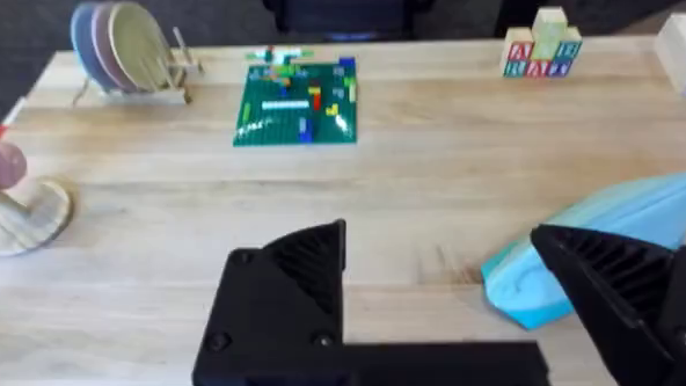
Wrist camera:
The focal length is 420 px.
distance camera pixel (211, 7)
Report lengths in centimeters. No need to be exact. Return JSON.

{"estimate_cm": 230}

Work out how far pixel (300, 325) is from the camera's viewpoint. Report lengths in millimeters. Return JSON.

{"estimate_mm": 110}

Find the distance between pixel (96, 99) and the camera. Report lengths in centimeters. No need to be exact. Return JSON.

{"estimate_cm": 62}

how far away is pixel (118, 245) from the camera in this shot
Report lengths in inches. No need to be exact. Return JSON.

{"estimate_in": 19}

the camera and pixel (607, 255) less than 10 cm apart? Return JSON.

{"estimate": false}

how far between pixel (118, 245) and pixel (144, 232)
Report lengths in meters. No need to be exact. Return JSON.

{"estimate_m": 0.03}

